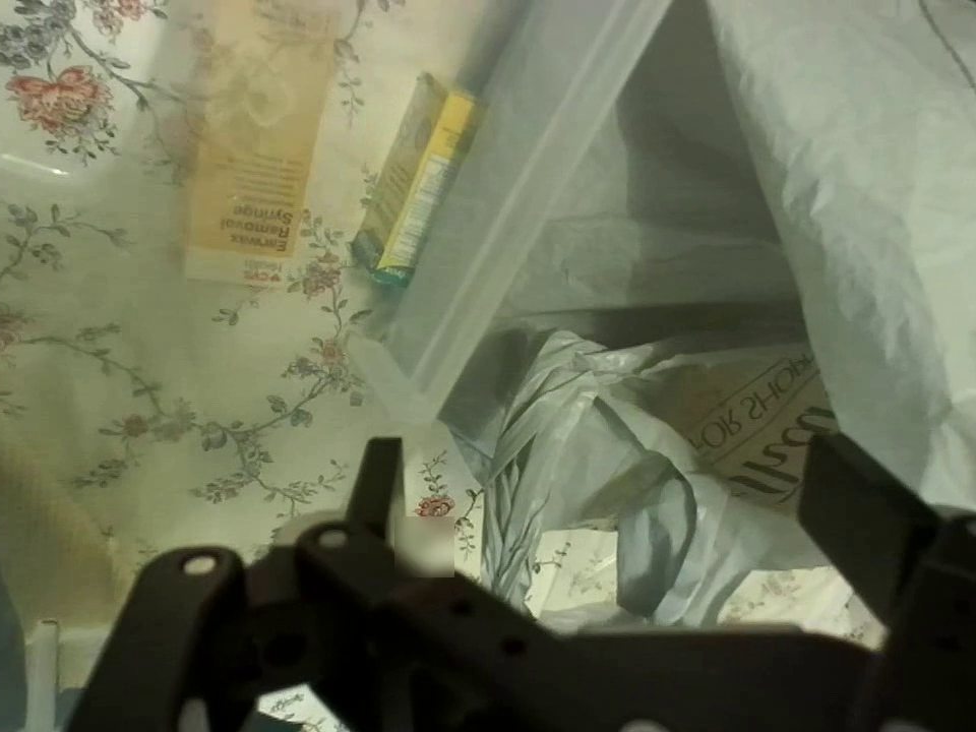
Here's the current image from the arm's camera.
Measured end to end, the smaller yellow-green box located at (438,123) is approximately 10.4 centimeters.
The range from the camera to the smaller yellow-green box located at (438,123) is 36.4 centimeters.
